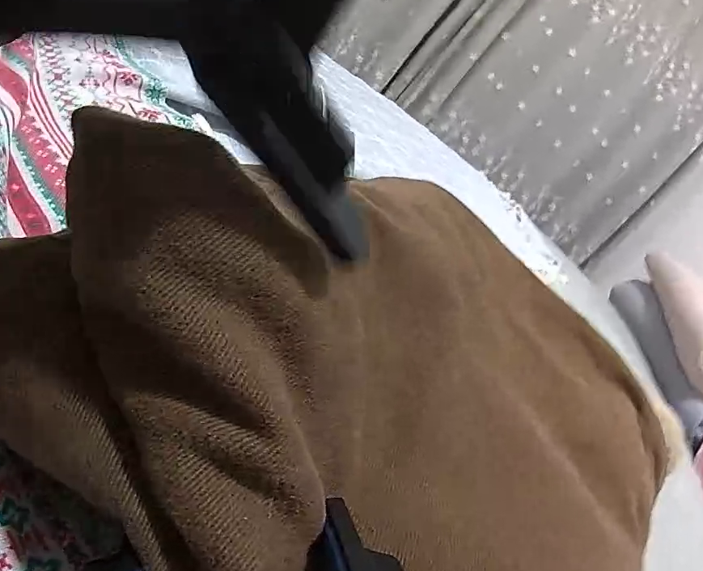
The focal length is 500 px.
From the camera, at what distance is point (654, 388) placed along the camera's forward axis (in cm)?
112.0

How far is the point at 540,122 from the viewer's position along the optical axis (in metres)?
2.03

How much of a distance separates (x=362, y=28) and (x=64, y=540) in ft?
6.71

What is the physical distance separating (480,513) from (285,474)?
0.07 meters

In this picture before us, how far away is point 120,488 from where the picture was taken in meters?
0.08

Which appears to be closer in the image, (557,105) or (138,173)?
(138,173)

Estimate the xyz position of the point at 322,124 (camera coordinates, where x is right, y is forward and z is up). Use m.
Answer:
(-0.004, 0.074, 0.025)

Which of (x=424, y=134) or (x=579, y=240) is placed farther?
(x=579, y=240)

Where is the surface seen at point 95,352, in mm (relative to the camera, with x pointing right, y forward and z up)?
(-54, 96, -13)

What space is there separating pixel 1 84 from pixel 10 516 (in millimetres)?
240

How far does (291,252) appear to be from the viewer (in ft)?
0.34

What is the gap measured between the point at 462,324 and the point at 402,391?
44 millimetres

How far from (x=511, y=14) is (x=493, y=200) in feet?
4.10

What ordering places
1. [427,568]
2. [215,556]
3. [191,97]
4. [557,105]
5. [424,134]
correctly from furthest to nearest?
[557,105] > [424,134] > [191,97] > [427,568] > [215,556]

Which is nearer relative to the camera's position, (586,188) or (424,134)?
(424,134)

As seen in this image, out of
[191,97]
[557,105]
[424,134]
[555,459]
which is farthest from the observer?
[557,105]

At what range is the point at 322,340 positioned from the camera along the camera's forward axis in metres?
0.11

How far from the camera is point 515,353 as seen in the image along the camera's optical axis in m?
0.20

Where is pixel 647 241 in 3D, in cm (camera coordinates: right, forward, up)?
(150.7, 221.0, 29.3)

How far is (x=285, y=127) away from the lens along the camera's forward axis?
0.07 meters

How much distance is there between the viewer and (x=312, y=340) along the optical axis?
0.11 metres

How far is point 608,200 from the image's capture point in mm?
2214

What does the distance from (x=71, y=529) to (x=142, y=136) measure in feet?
0.33
